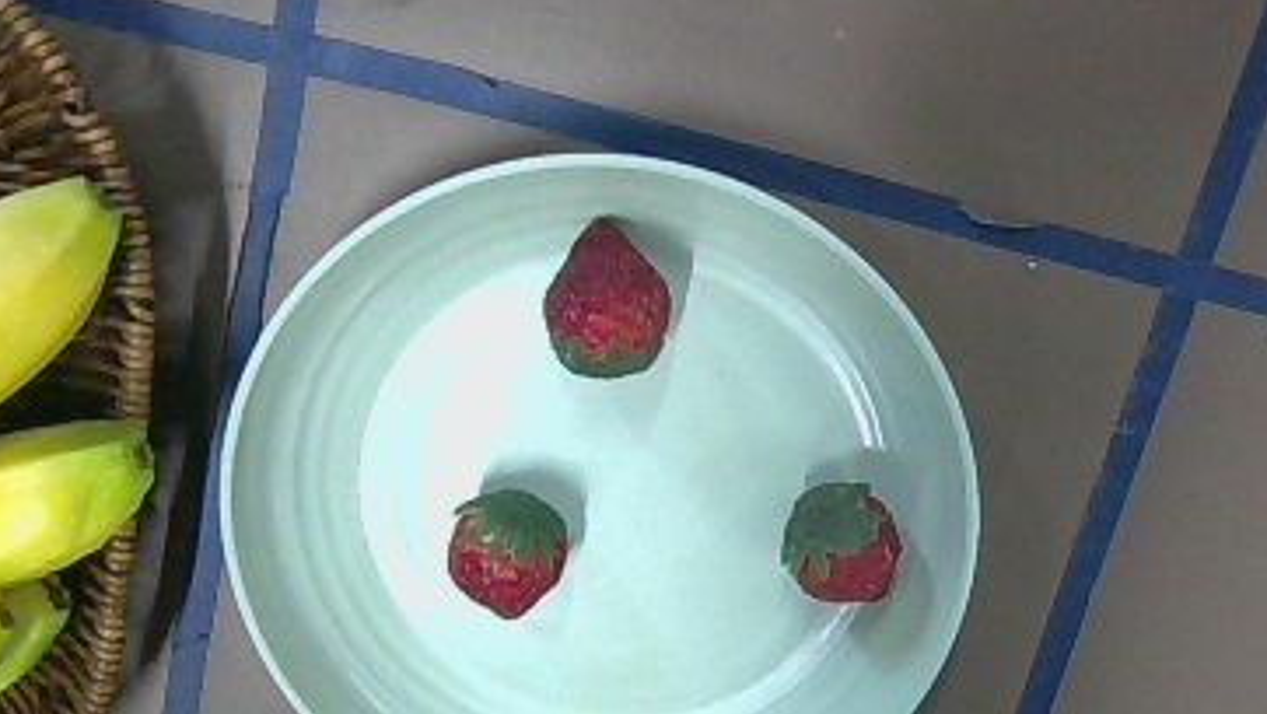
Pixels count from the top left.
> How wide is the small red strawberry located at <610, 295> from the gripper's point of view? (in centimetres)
3.2
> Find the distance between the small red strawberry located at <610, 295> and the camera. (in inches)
15.7
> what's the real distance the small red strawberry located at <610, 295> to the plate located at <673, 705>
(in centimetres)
12.8
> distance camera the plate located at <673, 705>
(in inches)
18.2
